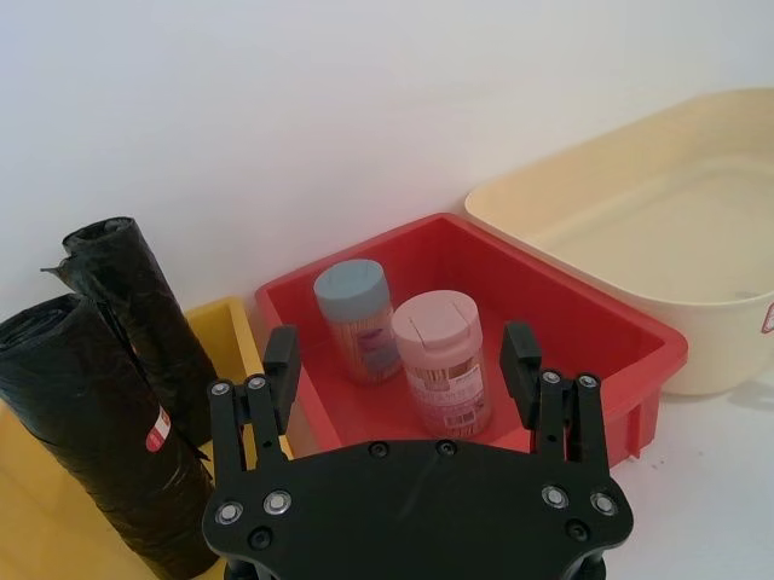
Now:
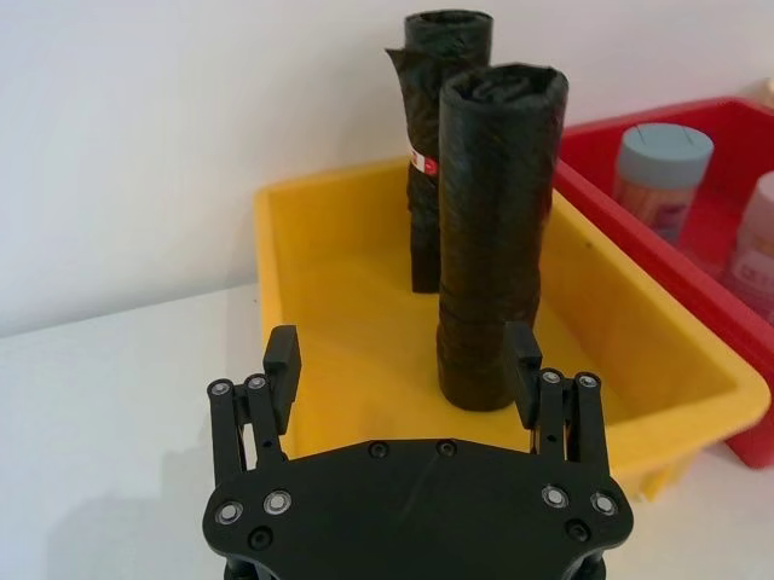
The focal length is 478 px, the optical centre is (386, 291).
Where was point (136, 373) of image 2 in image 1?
out of view
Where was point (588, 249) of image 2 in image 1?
hidden
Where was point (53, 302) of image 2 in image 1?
out of view
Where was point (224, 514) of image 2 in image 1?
on the gripper
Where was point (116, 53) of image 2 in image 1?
out of view
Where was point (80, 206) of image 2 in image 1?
out of view
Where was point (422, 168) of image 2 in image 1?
hidden
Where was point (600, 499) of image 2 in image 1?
on the gripper
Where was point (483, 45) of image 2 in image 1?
[121, 251]
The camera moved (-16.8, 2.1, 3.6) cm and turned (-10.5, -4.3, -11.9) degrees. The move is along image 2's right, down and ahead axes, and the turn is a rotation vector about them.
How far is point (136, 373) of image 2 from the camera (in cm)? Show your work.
Same point in image 1: out of view, so can't triangulate
Depth by eye ≈ 30.0 cm
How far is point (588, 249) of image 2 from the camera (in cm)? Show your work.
Same point in image 1: hidden, so can't triangulate
Depth by eye ≈ 25.2 cm
